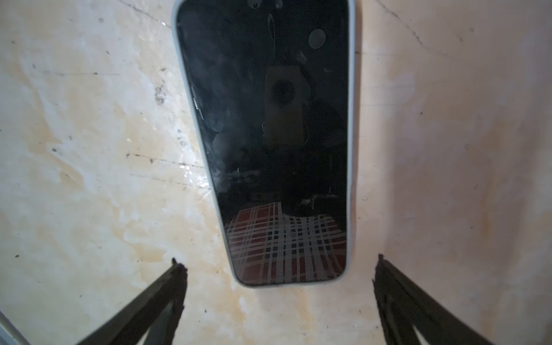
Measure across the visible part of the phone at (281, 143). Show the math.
Physical size ≈ 7.4 cm
Opposite edges: (200, 143), (351, 143)
Apparent size = 351 − 200 = 151 px
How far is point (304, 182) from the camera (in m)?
0.102
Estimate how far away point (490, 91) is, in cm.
9.6
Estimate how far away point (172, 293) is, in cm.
8.5
